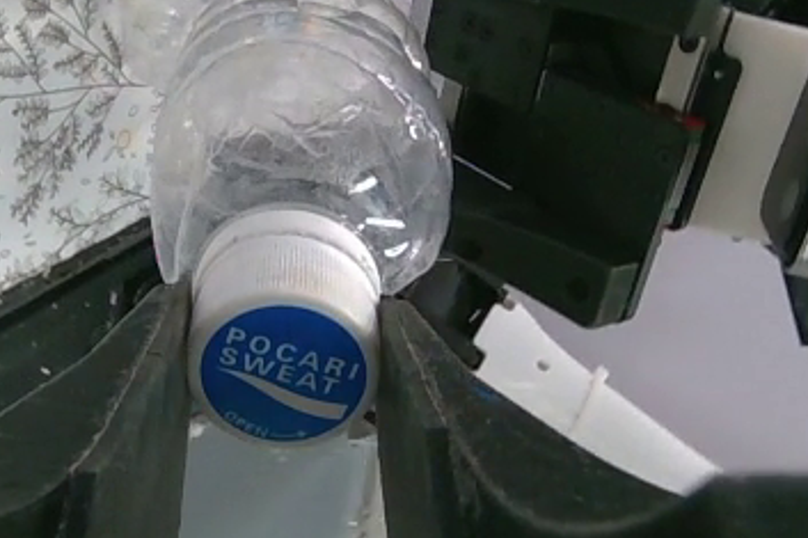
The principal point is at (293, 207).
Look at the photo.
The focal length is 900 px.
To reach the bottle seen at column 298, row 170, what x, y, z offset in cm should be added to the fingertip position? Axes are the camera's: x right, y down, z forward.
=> (0.2, -2.5, 1.4)
